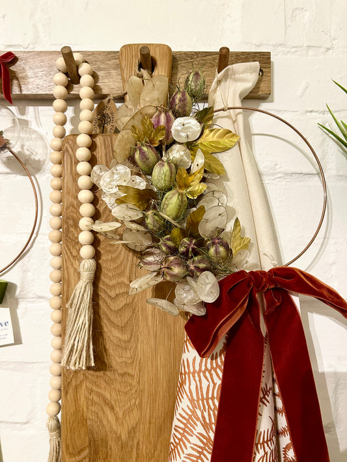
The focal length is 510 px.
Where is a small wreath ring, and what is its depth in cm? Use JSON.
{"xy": [315, 158], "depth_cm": 64.4}
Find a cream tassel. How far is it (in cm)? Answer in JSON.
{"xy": [81, 321], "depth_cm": 58.1}
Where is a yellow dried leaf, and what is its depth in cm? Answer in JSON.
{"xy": [137, 196], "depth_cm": 54.1}
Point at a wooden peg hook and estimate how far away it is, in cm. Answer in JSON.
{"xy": [70, 64], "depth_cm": 61.6}
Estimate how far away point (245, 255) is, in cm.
57.7
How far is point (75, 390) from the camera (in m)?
0.606
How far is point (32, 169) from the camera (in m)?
0.660
